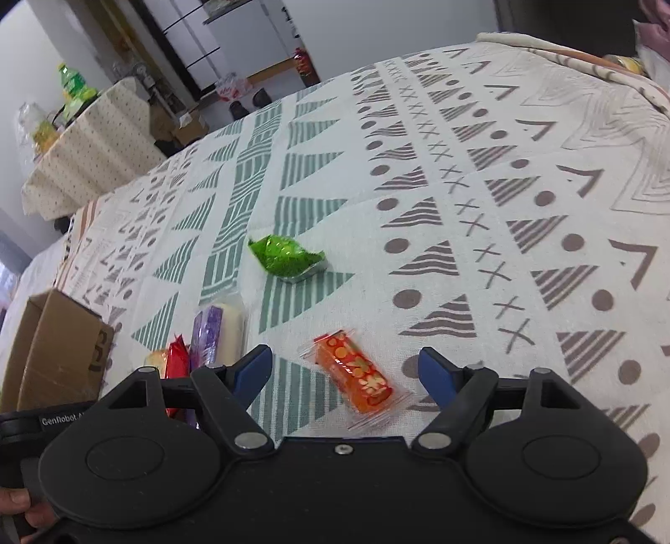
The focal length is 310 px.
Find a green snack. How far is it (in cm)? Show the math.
Position in the image: (282, 257)
Opposite edges: (248, 243), (318, 270)
Apparent size = sqrt((318 - 248)^2 + (270 - 243)^2) = 75 px
Real size ≈ 5.9 cm
Depth = focal length * real size / apparent size = 310 * 5.9 / 75 = 24.4 cm
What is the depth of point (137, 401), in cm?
7.2
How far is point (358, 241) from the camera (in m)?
0.245
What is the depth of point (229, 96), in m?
2.145
